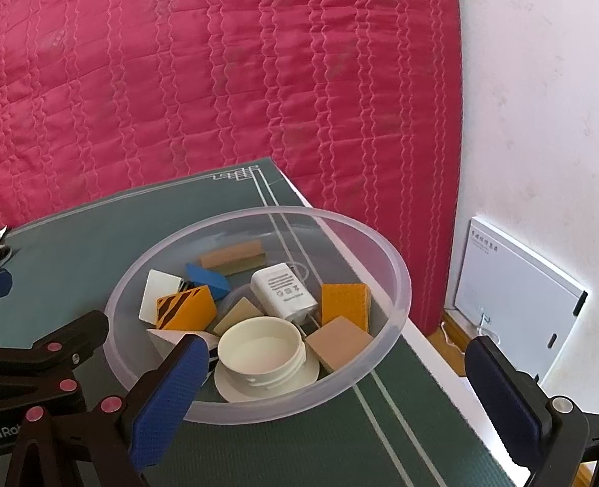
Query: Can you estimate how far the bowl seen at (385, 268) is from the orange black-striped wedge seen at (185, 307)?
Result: 149 millimeters
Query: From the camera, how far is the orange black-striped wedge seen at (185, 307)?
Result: 207 millimeters
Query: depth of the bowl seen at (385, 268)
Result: 231 millimeters
